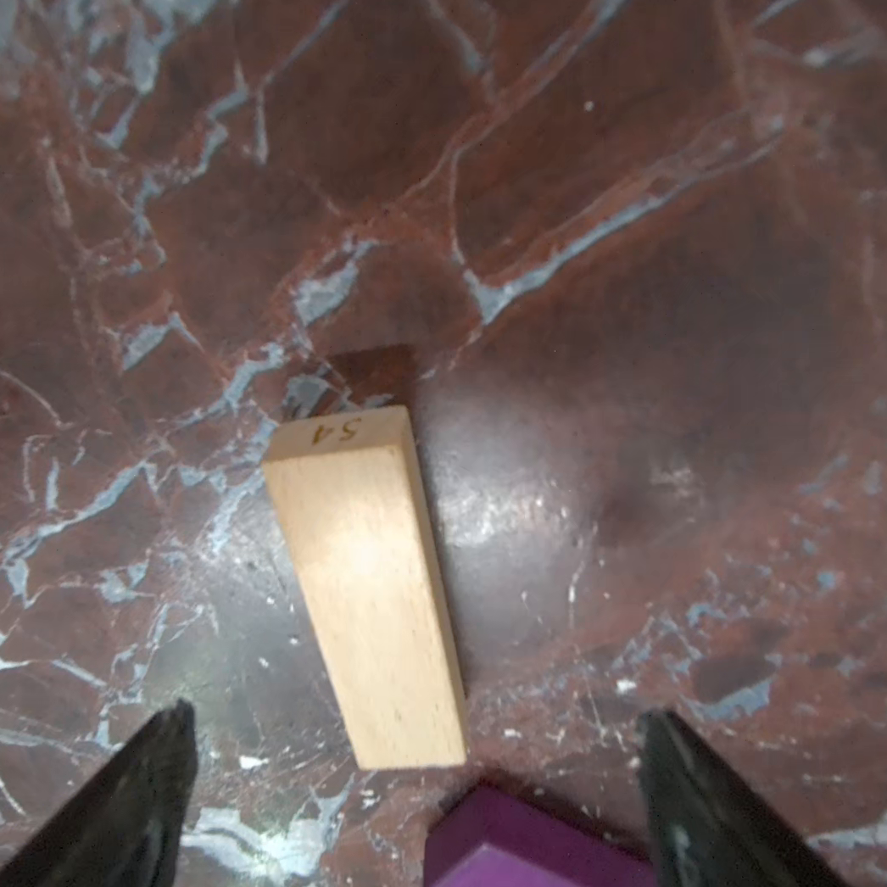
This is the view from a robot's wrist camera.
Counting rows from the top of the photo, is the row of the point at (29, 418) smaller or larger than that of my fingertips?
smaller
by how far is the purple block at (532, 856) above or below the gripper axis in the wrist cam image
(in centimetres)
down: 7
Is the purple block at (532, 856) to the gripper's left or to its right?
right
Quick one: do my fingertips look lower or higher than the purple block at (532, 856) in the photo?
higher
